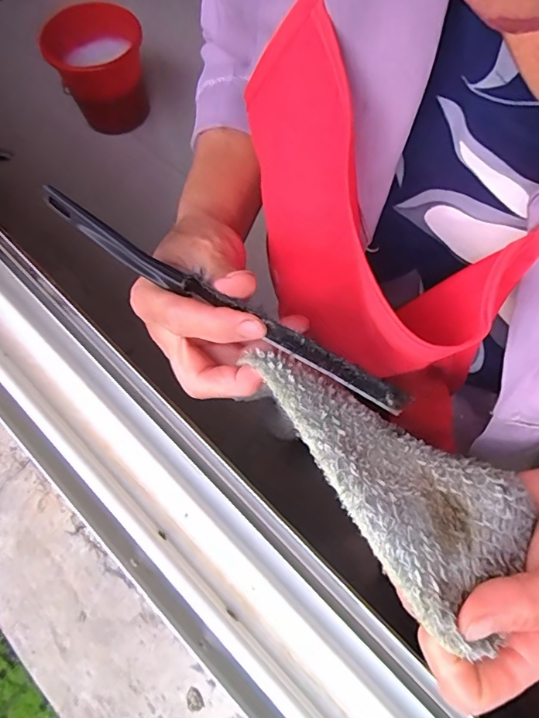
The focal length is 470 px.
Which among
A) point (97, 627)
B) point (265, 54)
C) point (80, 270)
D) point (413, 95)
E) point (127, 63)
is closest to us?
point (413, 95)

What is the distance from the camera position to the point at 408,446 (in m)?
0.22

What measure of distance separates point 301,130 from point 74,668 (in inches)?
12.55

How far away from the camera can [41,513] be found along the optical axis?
286 mm

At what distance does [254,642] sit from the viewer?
256 mm

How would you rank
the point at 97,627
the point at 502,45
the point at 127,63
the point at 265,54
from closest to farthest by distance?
the point at 502,45
the point at 265,54
the point at 97,627
the point at 127,63

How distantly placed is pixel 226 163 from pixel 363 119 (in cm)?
14.2

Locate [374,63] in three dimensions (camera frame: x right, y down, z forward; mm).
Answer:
(44, -124, 198)

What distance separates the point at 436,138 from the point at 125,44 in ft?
5.09

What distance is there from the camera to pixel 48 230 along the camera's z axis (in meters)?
1.78

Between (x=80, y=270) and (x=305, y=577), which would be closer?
(x=305, y=577)

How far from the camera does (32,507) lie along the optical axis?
28.8 centimetres

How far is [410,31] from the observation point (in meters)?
0.18

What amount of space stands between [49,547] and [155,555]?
0.07 meters

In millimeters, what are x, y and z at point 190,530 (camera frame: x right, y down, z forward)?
(-46, 101, 277)

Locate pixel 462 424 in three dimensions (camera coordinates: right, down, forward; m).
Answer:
(0.129, 0.044, 0.315)

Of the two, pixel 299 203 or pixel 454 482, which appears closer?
pixel 454 482

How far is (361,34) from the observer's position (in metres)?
0.20

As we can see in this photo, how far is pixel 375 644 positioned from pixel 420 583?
9.8 cm

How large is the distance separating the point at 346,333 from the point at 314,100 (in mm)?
129

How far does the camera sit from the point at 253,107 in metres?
0.27

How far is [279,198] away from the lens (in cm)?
29.2

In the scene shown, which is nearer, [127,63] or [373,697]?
[373,697]
